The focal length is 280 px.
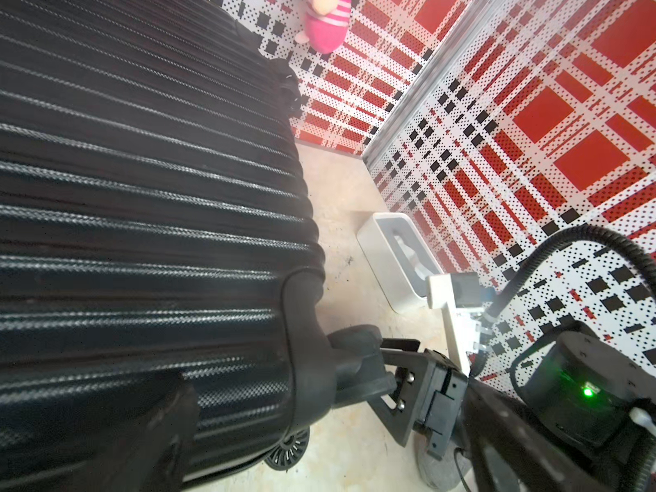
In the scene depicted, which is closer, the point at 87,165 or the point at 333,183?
the point at 87,165

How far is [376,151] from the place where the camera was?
821mm

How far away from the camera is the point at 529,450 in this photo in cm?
6.6

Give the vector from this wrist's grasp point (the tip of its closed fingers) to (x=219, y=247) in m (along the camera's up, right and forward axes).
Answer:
(0.049, -0.052, 0.039)

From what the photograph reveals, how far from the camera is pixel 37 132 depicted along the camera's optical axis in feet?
0.374

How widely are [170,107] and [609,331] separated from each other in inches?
25.27

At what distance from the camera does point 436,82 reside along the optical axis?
0.665 metres

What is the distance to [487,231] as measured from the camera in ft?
1.925

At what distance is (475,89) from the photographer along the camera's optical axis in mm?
598

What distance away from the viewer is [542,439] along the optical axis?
0.069m

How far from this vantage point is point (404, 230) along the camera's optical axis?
0.609m

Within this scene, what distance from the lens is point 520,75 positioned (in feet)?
1.742

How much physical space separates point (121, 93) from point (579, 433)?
0.360 meters

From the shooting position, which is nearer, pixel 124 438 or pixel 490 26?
pixel 124 438

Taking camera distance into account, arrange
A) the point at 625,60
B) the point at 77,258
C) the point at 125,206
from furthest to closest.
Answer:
the point at 625,60, the point at 125,206, the point at 77,258

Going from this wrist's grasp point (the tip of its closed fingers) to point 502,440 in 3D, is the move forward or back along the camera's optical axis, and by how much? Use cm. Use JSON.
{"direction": "back", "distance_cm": 2.2}

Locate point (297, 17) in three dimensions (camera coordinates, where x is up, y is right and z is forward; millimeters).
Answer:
(391, -57, 499)

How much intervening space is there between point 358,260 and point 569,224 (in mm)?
365

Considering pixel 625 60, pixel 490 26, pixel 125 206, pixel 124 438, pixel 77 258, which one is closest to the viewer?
pixel 124 438

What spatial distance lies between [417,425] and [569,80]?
57.8 centimetres

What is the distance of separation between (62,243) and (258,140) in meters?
0.129

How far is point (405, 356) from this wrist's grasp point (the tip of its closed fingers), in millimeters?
180

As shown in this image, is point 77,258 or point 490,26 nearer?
point 77,258

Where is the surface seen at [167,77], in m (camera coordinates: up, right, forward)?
(0.103, -0.105, 0.179)

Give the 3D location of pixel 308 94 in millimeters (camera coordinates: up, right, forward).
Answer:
(324, -44, 630)

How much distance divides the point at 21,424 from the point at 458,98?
76.1 cm

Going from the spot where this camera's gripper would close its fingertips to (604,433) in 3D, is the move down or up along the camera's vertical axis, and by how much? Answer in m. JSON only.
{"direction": "down", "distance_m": 0.071}
